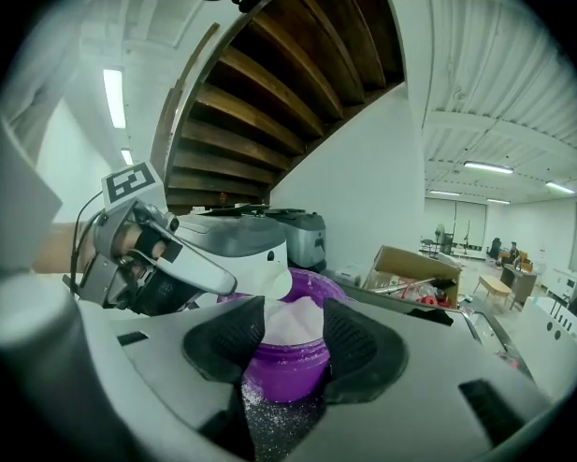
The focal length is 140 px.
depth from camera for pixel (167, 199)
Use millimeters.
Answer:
1193
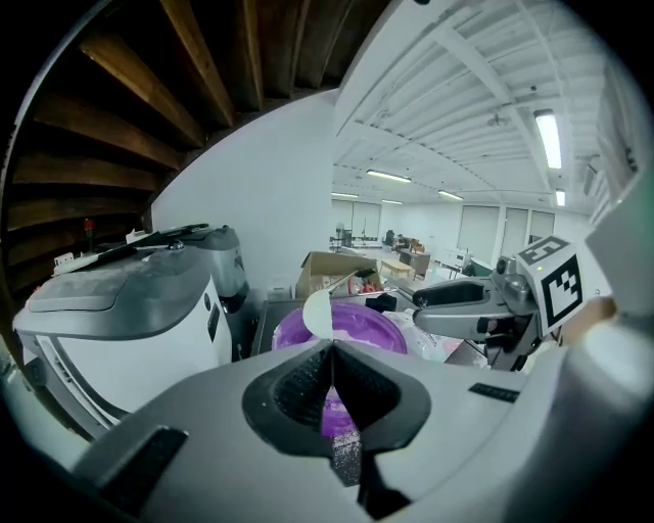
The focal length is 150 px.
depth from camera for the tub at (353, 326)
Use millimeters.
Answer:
262
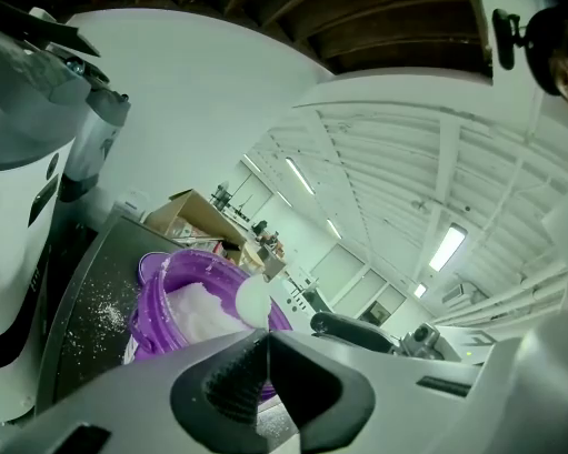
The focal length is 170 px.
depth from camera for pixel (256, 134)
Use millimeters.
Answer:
1305
